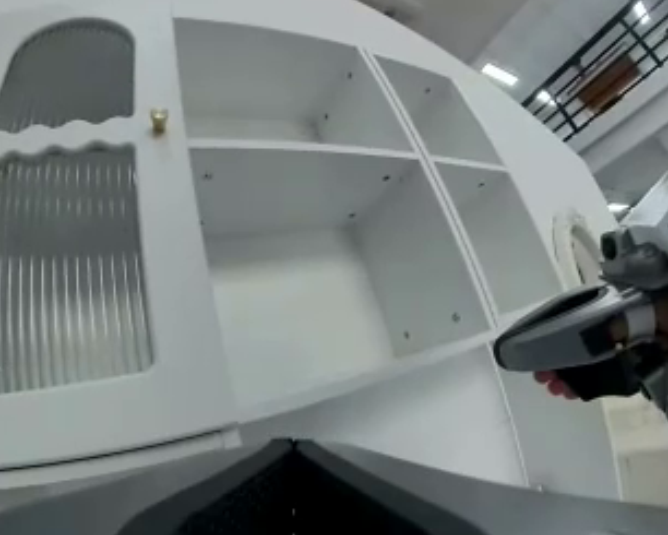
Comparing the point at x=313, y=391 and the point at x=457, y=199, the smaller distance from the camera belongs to the point at x=313, y=391.
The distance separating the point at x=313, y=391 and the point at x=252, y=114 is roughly 25.7 inches.
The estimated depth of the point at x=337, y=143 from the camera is 29.9 inches.
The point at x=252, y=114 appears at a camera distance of 28.2 inches.
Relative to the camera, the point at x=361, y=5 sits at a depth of 55.5 inches.
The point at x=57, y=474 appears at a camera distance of 7.2 inches.
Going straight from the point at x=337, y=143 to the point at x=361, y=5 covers 47.1 inches.
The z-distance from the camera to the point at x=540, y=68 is 183.1 inches.
